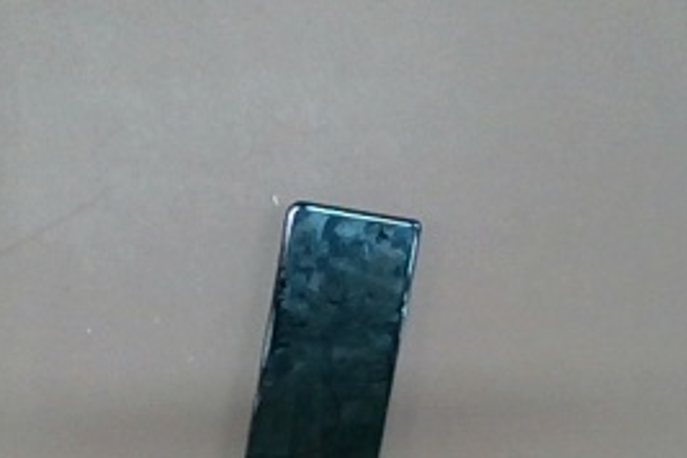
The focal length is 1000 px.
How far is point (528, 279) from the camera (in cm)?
54.0
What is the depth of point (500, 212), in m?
0.536
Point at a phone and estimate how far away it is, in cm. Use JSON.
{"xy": [343, 284], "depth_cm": 53.4}
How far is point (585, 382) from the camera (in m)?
0.546
